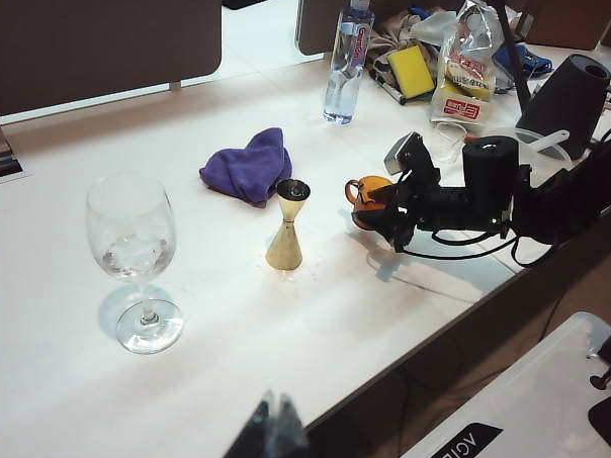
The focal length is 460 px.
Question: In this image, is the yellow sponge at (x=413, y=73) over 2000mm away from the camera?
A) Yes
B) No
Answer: B)

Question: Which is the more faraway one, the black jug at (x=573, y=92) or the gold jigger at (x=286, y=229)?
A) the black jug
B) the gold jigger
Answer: A)

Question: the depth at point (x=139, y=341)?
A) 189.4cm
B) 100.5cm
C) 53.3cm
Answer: C)

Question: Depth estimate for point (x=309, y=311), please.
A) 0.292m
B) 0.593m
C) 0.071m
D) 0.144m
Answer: B)

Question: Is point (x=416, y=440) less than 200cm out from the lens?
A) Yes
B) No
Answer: A)

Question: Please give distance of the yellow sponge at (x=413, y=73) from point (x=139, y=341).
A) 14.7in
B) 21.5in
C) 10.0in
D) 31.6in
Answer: D)

